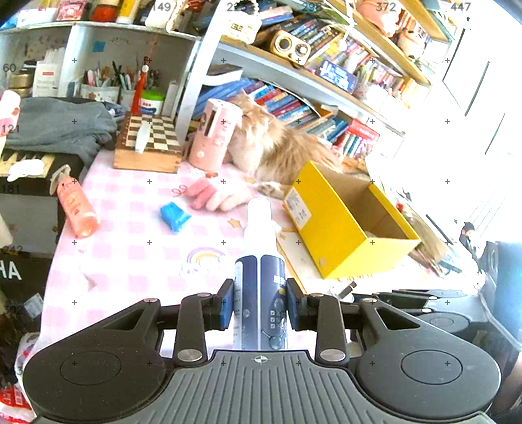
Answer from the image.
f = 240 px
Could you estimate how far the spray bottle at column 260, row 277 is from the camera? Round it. 13 centimetres.
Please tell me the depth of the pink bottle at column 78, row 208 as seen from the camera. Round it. 26 centimetres.
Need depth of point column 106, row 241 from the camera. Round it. 29 centimetres.
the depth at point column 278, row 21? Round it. 55 centimetres.
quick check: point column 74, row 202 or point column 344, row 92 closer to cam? Point column 74, row 202.
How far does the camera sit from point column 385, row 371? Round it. 5 centimetres.
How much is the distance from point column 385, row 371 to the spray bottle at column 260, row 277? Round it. 9 centimetres.
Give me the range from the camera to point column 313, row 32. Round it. 62 centimetres.
